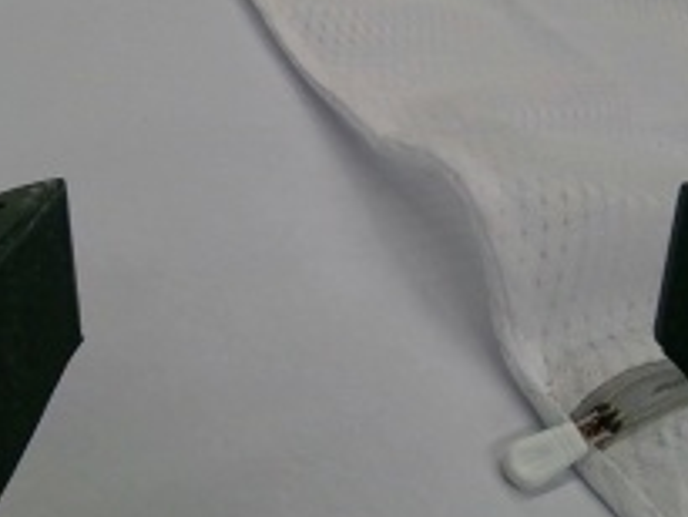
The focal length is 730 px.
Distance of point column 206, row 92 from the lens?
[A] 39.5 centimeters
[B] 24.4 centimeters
[B]
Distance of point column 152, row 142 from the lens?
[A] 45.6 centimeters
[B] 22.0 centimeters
[B]
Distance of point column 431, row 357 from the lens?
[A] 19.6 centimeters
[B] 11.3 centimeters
[A]
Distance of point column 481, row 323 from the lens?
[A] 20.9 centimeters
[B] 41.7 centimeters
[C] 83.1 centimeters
[A]
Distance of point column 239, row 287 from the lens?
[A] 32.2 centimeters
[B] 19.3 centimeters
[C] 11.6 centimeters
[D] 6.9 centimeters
[B]
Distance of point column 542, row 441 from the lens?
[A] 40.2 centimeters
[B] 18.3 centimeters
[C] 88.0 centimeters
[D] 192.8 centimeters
[B]
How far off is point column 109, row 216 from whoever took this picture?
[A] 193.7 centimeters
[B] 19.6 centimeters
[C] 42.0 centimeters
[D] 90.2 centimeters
[B]
